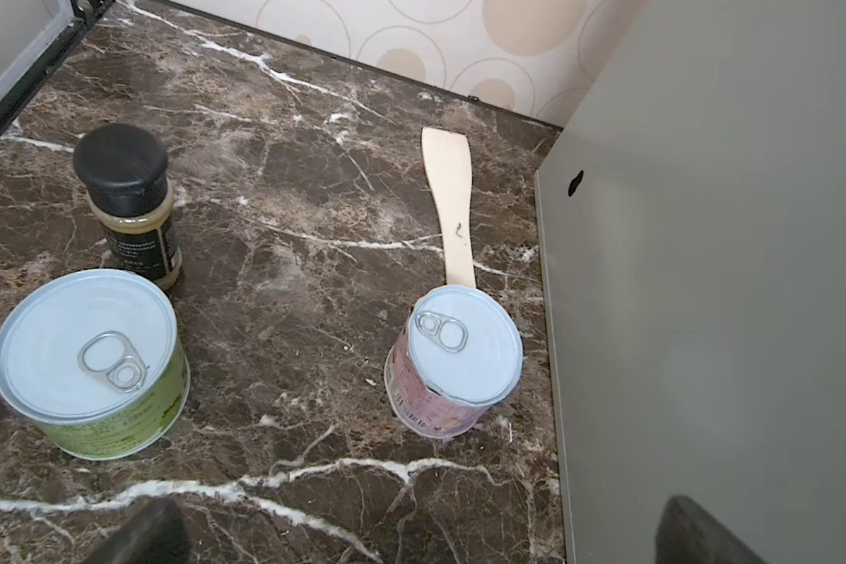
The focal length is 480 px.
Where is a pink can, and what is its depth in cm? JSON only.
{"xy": [455, 357], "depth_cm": 28.4}
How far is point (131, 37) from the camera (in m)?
0.431
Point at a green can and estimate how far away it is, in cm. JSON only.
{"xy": [87, 354], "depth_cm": 22.7}
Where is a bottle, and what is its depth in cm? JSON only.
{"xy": [121, 154], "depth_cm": 23.7}
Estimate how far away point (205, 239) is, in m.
0.345
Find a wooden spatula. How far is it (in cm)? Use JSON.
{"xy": [446, 145], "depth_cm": 47.2}
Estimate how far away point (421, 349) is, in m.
0.280
